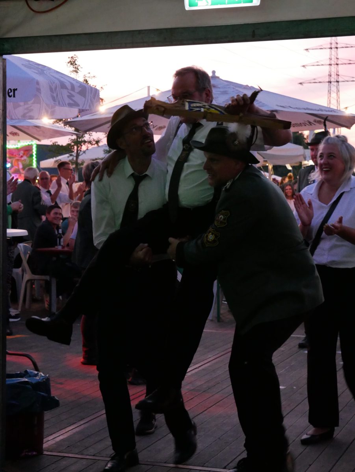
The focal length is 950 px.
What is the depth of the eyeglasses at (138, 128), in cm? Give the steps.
Endpoints: (127, 129), (152, 129)
Physical span ≈ 12.3 cm
Apparent span = 152 - 127 = 25 px
Distance from the camera = focal length × physical span / apparent span = 950 × 12.3 / 25 = 467.4 cm
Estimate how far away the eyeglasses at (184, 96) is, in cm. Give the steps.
Endpoints: (167, 97), (201, 95)
Physical span ≈ 16.0 cm
Apparent span = √((201 - 167)² + (97 - 95)²) = 34 px
Distance from the camera = focal length × physical span / apparent span = 950 × 16.0 / 34 = 447.1 cm
